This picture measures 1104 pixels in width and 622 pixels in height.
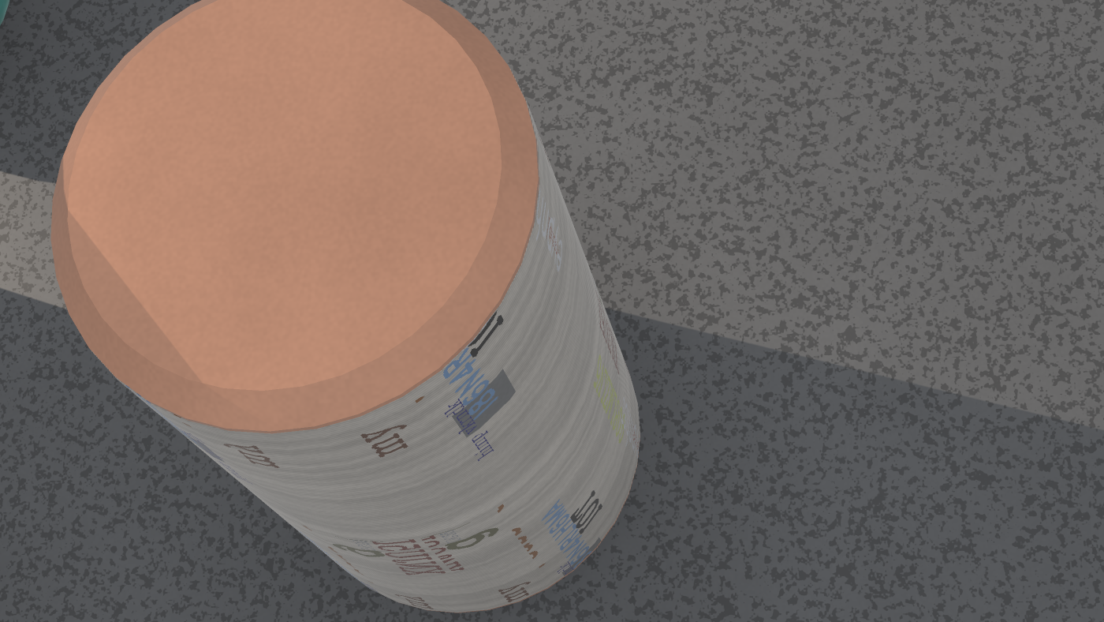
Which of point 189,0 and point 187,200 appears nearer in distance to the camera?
point 187,200

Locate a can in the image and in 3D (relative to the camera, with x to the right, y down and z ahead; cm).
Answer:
(354, 290), at (-2.5, -0.3, 23.0)

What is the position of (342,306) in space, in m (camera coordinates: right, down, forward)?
(-0.026, -0.001, 0.230)

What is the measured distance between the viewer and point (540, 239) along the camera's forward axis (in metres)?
0.239

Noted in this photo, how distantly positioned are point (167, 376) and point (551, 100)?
159 mm

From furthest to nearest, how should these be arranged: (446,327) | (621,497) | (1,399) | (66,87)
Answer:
(66,87) → (1,399) → (621,497) → (446,327)

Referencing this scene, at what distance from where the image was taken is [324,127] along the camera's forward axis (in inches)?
9.42

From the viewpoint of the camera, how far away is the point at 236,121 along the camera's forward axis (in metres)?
0.242

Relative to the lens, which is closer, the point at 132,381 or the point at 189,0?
the point at 132,381

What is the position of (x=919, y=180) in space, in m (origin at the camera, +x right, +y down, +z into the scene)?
(0.071, -0.025, 0.355)

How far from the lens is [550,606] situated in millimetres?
337

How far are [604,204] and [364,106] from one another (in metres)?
0.129

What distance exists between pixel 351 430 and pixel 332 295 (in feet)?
0.057

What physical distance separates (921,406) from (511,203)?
0.133 meters

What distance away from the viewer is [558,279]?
9.96 inches

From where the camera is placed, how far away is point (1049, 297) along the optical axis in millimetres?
342

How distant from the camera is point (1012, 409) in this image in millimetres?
336

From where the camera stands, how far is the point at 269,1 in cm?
24.7
